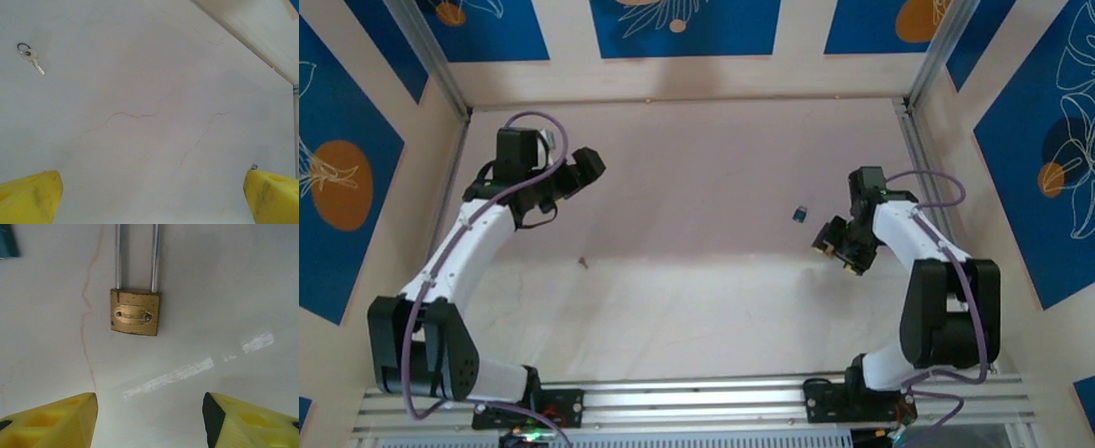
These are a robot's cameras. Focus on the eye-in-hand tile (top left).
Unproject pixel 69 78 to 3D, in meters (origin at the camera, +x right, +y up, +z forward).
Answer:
(-0.107, 0.045, 0.246)

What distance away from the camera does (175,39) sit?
0.368 meters

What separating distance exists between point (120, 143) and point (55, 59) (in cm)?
14.7

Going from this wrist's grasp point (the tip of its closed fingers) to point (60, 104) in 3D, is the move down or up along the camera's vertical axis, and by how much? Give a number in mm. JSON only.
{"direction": "up", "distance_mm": 44}

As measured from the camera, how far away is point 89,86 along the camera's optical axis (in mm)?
259

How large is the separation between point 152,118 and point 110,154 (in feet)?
0.306

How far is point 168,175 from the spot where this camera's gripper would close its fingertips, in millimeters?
242

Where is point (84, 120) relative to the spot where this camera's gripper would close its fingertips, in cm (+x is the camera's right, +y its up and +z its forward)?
(-9.1, 2.3, 15.7)

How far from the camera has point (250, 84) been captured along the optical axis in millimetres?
524

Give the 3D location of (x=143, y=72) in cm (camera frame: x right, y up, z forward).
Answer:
(-1.1, 6.8, 31.5)

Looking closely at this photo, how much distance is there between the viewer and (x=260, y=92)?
55.3cm

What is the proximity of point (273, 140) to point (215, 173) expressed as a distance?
30.2 cm

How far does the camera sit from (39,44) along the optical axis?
0.753ft

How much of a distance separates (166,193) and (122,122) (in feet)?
0.476

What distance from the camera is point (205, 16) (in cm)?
43.4

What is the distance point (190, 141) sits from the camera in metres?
0.361

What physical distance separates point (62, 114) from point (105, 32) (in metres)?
0.140

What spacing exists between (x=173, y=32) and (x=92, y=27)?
16.9 cm

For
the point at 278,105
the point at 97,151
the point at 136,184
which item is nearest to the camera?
the point at 97,151

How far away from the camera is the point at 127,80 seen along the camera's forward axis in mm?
295

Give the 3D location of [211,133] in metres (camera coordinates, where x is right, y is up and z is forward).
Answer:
(0.136, -0.048, 0.401)

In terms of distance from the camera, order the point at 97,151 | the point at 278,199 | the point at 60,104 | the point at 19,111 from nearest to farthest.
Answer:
the point at 278,199, the point at 19,111, the point at 60,104, the point at 97,151

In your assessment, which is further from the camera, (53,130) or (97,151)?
(97,151)

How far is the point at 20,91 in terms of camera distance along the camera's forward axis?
212 millimetres

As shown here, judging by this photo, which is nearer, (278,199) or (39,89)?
(278,199)

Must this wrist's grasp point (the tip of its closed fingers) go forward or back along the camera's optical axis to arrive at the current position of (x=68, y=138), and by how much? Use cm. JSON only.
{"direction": "forward", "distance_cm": 14.3}
